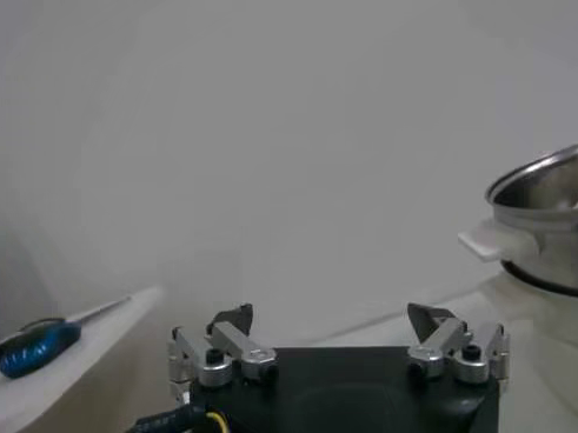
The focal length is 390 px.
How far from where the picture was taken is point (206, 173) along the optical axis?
663 millimetres

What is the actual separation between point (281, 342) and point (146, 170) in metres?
0.385

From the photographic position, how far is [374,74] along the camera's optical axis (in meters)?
0.616

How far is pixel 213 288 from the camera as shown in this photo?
27.39 inches

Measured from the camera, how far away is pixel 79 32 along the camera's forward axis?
25.52 inches

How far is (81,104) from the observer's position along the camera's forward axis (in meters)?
0.664

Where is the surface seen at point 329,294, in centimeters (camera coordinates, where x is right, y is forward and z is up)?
(7.2, 68.2, -13.9)

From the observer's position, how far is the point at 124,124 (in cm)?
66.2

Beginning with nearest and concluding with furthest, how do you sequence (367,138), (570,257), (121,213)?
(570,257)
(367,138)
(121,213)

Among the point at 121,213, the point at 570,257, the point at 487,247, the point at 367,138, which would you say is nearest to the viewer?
the point at 570,257

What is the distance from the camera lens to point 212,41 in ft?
2.069

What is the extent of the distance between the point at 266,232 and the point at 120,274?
275 millimetres

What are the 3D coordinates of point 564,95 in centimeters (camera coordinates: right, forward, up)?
(44.3, 59.3, 19.4)

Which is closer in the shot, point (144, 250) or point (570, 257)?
point (570, 257)

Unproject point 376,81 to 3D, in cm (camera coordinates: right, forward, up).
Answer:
(14.1, 61.7, 21.7)

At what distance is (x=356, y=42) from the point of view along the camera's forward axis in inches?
24.06

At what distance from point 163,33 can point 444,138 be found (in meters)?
0.488

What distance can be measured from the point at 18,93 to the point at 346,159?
56.2 centimetres

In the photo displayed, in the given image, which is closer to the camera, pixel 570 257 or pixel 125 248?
pixel 570 257

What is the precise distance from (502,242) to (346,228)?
348mm

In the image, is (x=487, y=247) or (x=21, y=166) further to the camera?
(x=21, y=166)

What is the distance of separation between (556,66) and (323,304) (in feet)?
1.789

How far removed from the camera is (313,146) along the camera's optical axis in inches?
25.28
